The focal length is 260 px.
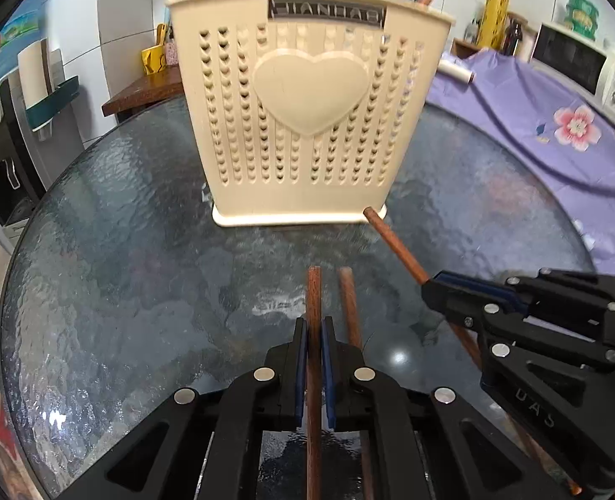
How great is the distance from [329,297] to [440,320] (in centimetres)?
7.5

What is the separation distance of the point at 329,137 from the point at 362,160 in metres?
0.028

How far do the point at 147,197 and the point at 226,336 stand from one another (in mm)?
160

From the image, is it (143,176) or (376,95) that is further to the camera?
(143,176)

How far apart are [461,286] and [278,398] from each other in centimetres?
10.2

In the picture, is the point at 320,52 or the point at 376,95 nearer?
the point at 320,52

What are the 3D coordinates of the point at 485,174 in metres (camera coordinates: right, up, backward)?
(0.237, 0.103, -0.276)

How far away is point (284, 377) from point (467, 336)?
0.311 feet

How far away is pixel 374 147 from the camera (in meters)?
0.144

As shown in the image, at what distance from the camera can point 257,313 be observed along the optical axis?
0.477 feet

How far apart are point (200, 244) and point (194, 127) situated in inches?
3.28

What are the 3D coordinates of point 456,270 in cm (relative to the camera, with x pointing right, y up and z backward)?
(11.3, -1.5, -17.3)

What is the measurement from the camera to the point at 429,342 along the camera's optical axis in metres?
0.137

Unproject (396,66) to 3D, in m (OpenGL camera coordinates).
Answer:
(0.044, 0.093, -0.101)

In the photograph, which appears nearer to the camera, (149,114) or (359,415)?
(359,415)

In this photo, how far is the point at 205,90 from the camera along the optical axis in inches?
4.13

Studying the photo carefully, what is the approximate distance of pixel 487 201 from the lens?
0.773 feet

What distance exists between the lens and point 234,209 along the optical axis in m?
0.178

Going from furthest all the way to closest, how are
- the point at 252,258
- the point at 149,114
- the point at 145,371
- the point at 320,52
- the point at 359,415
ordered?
1. the point at 149,114
2. the point at 252,258
3. the point at 145,371
4. the point at 320,52
5. the point at 359,415

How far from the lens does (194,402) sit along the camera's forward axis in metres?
0.063

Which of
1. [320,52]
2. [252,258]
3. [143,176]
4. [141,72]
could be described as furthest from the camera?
[141,72]

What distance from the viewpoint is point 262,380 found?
75 millimetres

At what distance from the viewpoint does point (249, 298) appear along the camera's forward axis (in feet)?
0.495
